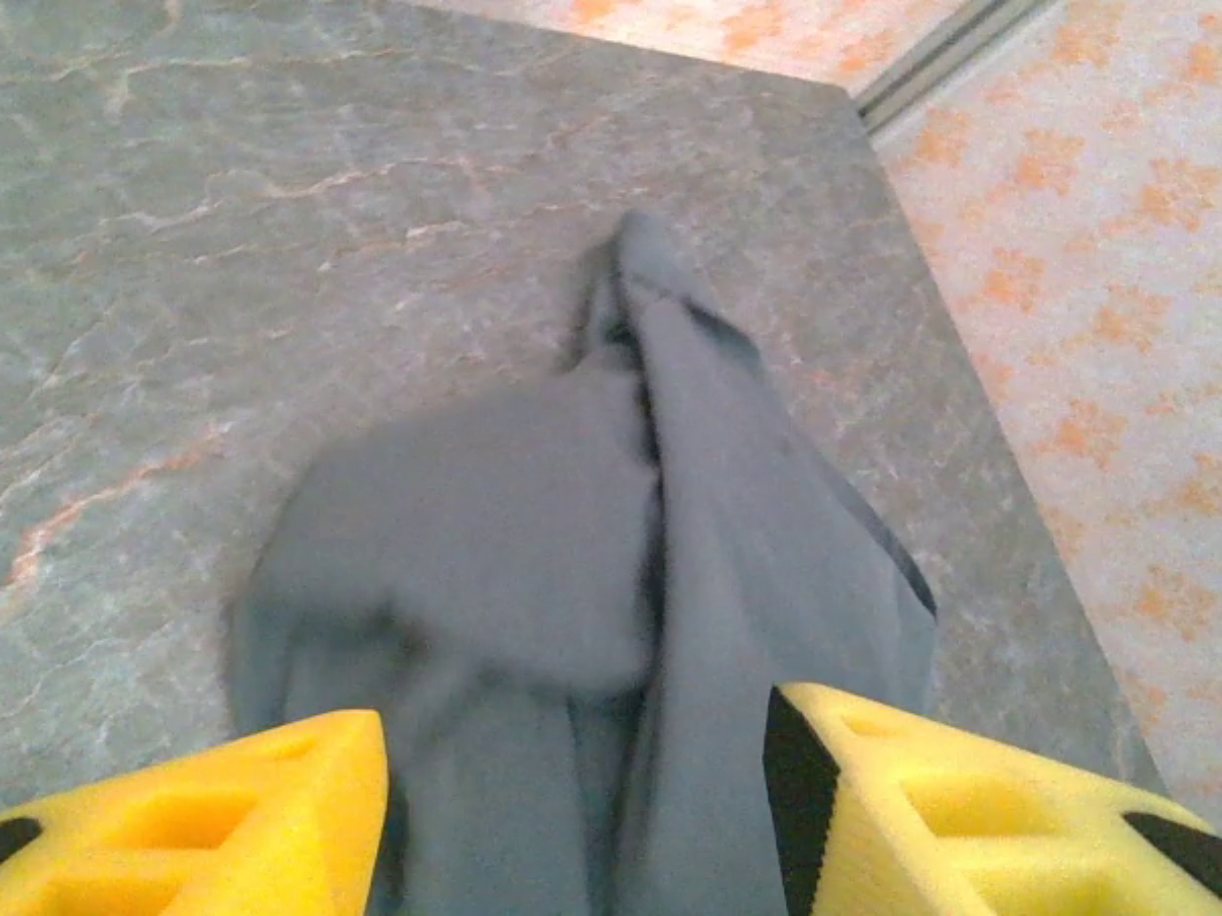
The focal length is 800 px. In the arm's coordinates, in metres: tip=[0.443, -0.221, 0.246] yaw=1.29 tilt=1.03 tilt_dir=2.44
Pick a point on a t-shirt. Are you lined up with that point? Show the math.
T-shirt: at (536, 531)
Where the gripper would land, going straight down: (202, 782)
Gap right in the picture ≈ 0.115 m
Gap up in the picture ≈ 0.103 m
Picture right, in the arm's axes = (cos(yaw), sin(yaw)) = (cos(1.29), sin(1.29)) = (0.277, 0.961)
Picture up, in the arm's axes = (-sin(yaw), cos(yaw)) = (-0.961, 0.277)
Move = gap right · picture right + gap up · picture up = 0.115 · (0.277, 0.961) + 0.103 · (-0.961, 0.277) = (-0.067, 0.139) m
New position = tip + move = (0.443, -0.221) + (-0.067, 0.139) = (0.376, -0.082) m
Length of the move = √((-0.067)² + 0.139²) = 0.154 m
Lined up (within 0.02 m)? 0.154 ≥ 0.02, so no
